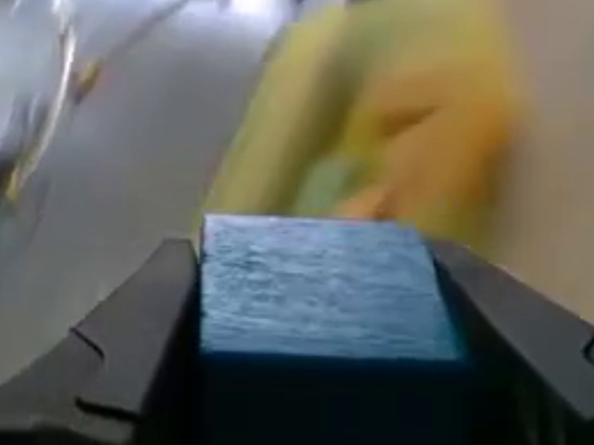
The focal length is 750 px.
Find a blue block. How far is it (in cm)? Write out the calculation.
Position in the image: (333, 354)
Edges: (201, 375), (462, 388)
Apparent size = √((462 - 201)² + (388 - 375)²) = 261 px
Actual size ≈ 2.7 cm
Distance = focal length × actual size / apparent size = 750 × 2.7 / 261 = 7.8 cm
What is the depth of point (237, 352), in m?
0.07
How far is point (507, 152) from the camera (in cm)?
35.6
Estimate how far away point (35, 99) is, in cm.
342.6
